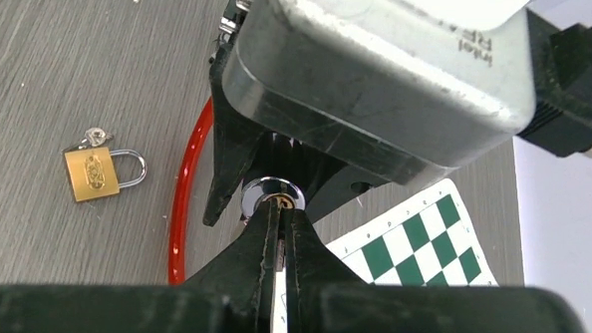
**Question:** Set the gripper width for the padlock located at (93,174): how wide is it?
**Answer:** Approx. 0.037 m.

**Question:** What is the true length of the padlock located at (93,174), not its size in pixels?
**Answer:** Approx. 0.058 m.

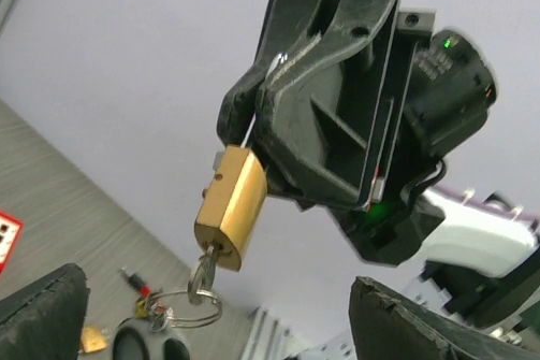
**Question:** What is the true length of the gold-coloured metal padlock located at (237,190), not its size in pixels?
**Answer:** Approx. 0.029 m.

